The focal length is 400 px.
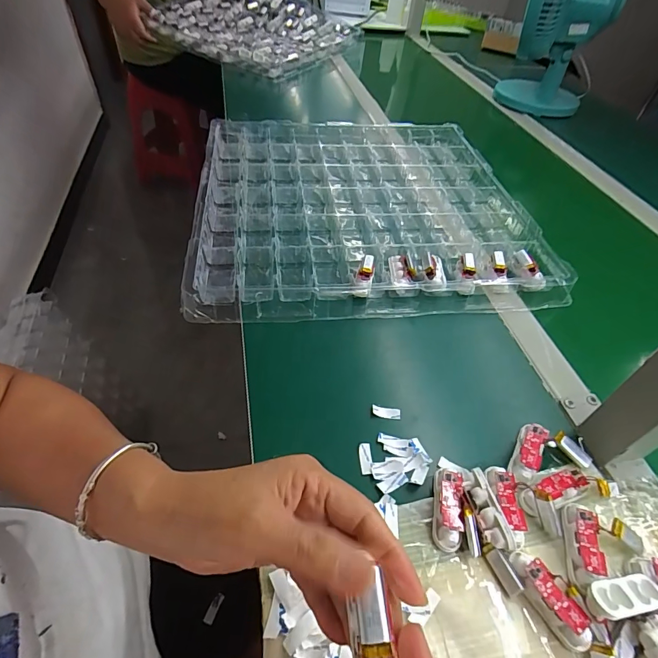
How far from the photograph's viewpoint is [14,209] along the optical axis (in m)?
1.814

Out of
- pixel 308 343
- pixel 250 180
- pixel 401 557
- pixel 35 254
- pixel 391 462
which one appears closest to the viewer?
pixel 401 557

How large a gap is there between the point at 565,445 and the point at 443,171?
19.65 inches

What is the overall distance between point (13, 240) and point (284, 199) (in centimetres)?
174.7

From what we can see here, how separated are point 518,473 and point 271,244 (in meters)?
0.361

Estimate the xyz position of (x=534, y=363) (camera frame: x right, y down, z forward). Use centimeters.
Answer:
(22.3, 3.8, 43.2)

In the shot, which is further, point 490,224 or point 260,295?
point 490,224

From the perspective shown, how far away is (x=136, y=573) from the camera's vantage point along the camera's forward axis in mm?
372

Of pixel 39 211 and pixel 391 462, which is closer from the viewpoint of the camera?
pixel 391 462

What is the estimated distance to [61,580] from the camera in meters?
0.311

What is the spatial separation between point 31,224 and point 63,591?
1967mm

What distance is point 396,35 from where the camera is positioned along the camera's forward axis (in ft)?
4.733

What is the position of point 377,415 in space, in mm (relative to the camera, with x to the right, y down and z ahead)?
(45, 81, 374)

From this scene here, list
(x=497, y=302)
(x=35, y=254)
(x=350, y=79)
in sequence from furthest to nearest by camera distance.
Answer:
(x=35, y=254)
(x=350, y=79)
(x=497, y=302)

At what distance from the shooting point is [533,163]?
1.112 m

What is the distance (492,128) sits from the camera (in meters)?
1.155

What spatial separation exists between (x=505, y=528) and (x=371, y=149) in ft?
2.078

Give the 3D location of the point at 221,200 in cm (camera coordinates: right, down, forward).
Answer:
(-15.9, -19.1, 59.1)

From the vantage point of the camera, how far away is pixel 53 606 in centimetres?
29.2

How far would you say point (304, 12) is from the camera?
126.4 centimetres

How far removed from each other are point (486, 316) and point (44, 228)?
1988mm

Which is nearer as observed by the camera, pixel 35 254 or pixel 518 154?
pixel 518 154

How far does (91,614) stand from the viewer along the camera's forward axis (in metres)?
0.310
